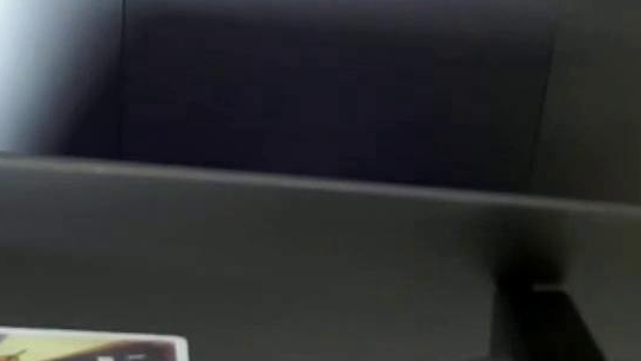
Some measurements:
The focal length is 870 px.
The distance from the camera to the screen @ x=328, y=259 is 15.7 cm.
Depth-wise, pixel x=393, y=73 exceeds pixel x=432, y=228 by 13.7 cm.
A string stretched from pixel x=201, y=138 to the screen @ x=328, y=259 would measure 13.7 cm.
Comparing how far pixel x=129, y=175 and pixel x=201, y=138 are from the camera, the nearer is pixel x=129, y=175.
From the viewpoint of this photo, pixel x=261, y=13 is 27.8 cm away.
